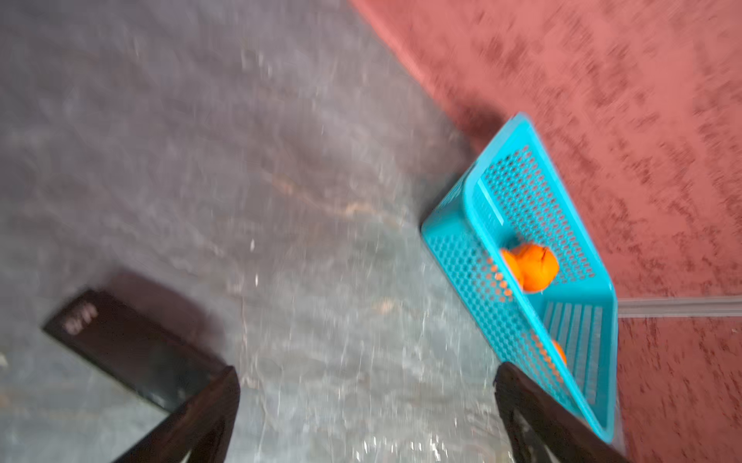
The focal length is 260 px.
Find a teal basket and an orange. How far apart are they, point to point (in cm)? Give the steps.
Teal basket: pixel (508, 205), depth ≈ 47.2 cm
Orange: pixel (534, 257), depth ≈ 41.3 cm
Difference across the image ≈ 8.5 cm
Depth difference = 47.2 - 41.3 = 5.9 cm
Total distance = √(difference across the image² + depth difference²) = √(8.5² + 5.9²) = 10.3 cm
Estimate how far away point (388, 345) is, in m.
0.288
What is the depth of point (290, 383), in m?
0.223
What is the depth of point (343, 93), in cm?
33.8
